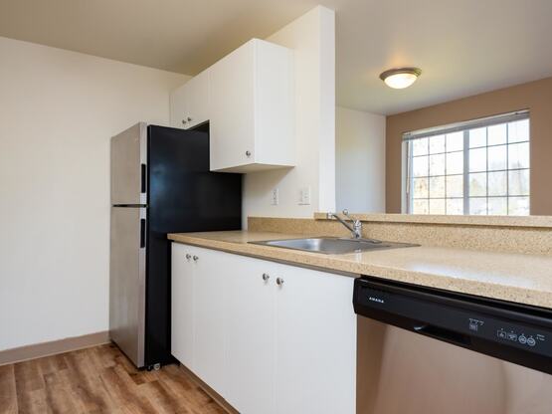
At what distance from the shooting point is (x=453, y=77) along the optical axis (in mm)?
3455

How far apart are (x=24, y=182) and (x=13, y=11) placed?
3.46 ft

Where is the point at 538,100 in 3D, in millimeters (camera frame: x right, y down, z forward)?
(2425, -987, 3509)

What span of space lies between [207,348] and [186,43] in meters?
2.00

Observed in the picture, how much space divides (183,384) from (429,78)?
127 inches

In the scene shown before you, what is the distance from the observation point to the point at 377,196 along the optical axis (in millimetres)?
4823

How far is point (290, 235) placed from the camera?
2.24 metres

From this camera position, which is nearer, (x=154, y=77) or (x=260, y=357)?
(x=260, y=357)

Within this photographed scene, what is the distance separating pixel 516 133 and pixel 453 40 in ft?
5.27

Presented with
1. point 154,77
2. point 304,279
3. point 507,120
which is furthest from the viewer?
point 507,120

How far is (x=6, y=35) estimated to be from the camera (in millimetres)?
2508

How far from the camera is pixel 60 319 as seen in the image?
269 cm

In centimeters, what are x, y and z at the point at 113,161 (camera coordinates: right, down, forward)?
(-119, -33, 279)

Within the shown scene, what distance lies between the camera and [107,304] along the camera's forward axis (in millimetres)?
2873

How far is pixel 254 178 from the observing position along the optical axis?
2.72 m

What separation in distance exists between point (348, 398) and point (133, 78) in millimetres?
2791

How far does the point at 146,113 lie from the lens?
3062 mm

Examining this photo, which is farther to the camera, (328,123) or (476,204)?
(476,204)

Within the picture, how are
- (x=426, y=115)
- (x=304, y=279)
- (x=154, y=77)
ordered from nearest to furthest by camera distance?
(x=304, y=279), (x=154, y=77), (x=426, y=115)

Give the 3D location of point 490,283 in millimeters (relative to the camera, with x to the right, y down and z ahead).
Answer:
(471, 167, 832)

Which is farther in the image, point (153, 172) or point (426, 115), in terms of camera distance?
point (426, 115)

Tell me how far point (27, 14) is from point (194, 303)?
1.96 metres

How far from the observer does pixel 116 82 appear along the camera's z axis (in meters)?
2.94
